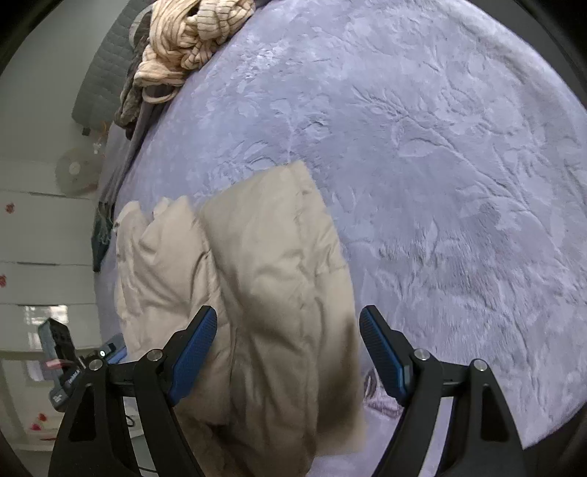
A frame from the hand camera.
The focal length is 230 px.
**In this image, is point <229, 377> over 2 inches away from the camera?**
Yep

**So how far away from us is point <313, 284> in this picture? Tell me briefly.**
4.8 inches.

**Depth estimate for point <472, 289>, please. Tell me briefly.**
Its depth is about 4.5 inches.

**What's the spatial distance between point <229, 377> and point <223, 220>? Tell me briefly.**
4.2 inches

**How far back from the lens is point <157, 261>? Tell me briefly.**
I'd say 5.5 inches.

